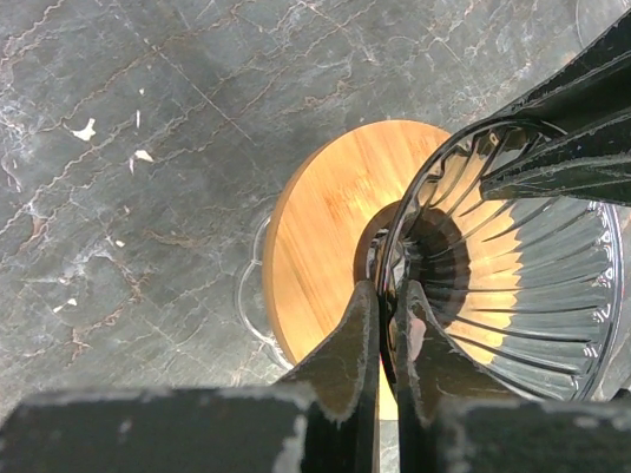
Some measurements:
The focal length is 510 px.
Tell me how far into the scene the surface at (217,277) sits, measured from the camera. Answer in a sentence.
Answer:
The surface at (217,277) has a depth from the camera of 26.7 centimeters.
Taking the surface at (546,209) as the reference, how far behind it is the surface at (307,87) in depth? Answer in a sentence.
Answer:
Compared with the surface at (546,209), the surface at (307,87) is farther from the lens by 11.2 centimeters.
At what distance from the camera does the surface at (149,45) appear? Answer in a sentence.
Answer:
The estimated depth of the surface at (149,45) from the camera is 25.7 centimeters.
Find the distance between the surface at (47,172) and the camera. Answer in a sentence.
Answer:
From where the picture was taken, the surface at (47,172) is about 23.9 centimeters away.
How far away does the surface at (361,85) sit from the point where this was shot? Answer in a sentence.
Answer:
In camera coordinates, the surface at (361,85) has a depth of 30.5 centimeters.
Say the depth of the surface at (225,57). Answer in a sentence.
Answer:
The surface at (225,57) has a depth from the camera of 27.1 centimeters.
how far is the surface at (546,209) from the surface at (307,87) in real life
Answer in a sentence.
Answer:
The 3D distance between the surface at (307,87) and the surface at (546,209) comes to 16.1 centimeters.
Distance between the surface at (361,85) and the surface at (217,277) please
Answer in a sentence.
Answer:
The estimated distance from the surface at (217,277) to the surface at (361,85) is 14.0 centimeters.
